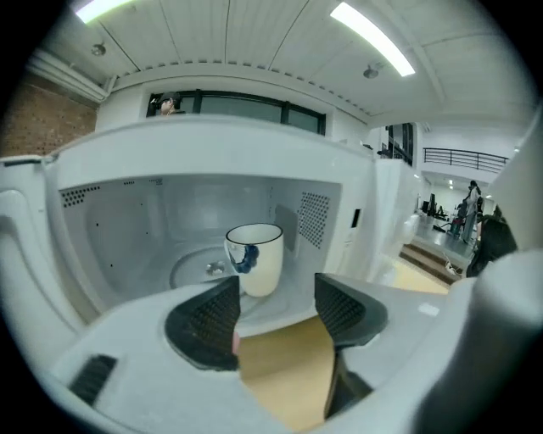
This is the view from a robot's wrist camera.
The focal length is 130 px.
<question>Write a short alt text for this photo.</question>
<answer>A gripper in front of an open microwave with a mug inside.</answer>
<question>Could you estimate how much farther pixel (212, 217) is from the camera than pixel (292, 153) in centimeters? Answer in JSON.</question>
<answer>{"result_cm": 25.6}</answer>
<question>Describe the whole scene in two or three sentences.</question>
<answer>A gripper with two dark, textured fingers reaches toward an open white microwave that has a cup with a blue design inside. The room around it has a white panelled ceiling with bright strip lights and a brick wall on the left. On the right, the view opens onto a larger space with a black railing up high and people in the background.</answer>
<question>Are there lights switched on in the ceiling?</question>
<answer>Yes, they are on.</answer>
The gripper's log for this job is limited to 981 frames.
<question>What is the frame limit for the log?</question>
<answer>981 frames</answer>
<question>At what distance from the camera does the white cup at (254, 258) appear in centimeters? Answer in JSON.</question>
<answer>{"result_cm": 13.8}</answer>
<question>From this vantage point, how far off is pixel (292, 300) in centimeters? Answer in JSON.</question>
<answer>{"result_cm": 17.1}</answer>
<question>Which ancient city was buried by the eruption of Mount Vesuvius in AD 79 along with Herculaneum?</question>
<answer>Pompeii</answer>
